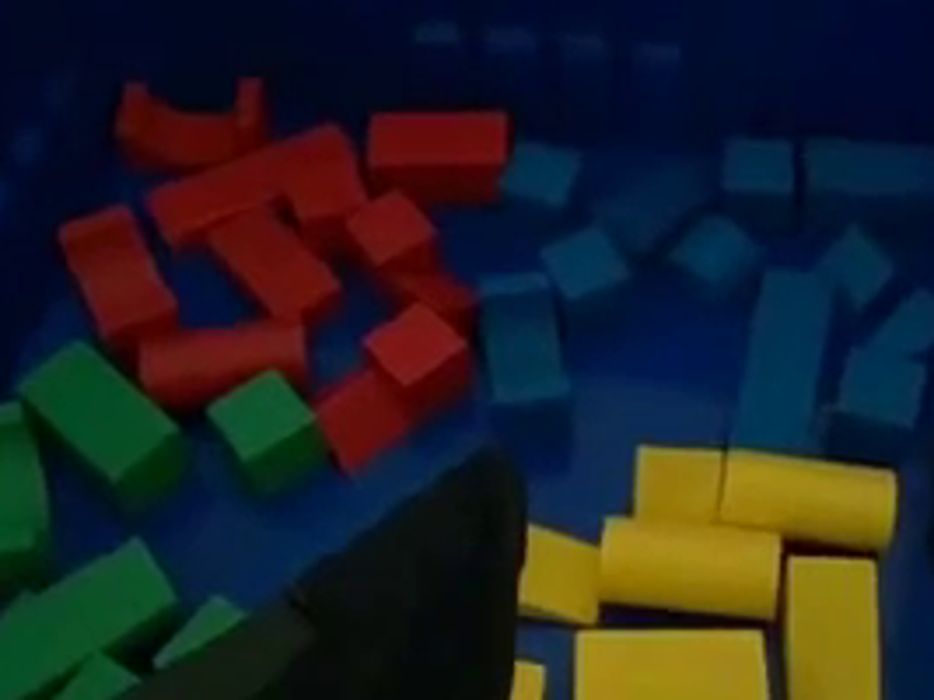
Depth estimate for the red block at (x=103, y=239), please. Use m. 0.466 metres
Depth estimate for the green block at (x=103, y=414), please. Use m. 0.409 metres
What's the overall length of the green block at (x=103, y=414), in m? 0.067 metres
